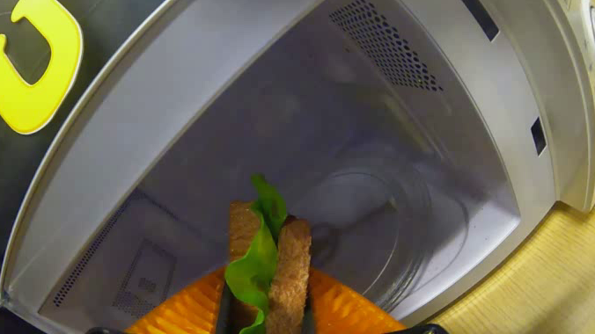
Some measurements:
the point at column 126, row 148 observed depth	7 centimetres.
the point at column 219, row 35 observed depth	6 centimetres.
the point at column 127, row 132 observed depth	7 centimetres.
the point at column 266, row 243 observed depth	11 centimetres.
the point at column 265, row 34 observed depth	7 centimetres.
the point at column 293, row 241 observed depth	12 centimetres.
